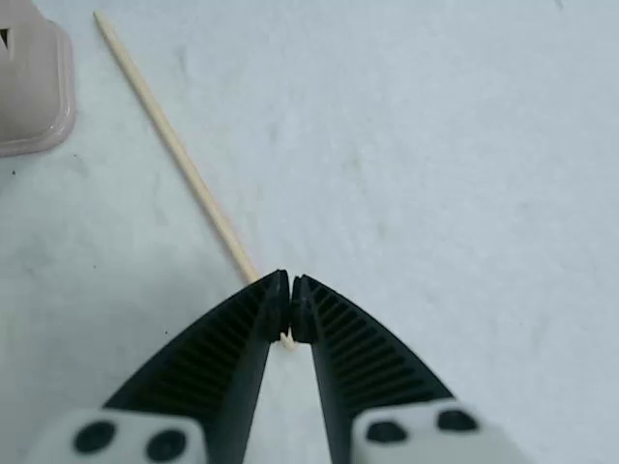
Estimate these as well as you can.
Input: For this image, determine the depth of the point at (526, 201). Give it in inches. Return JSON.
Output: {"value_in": 7.9}
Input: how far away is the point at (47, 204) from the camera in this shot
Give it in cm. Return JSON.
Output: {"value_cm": 19.9}
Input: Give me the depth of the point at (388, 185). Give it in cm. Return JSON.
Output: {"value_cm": 20.2}
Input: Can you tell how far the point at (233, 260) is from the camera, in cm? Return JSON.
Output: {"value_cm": 19.3}
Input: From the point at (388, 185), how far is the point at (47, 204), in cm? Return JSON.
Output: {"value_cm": 15.4}
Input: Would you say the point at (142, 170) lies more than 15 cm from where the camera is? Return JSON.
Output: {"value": true}
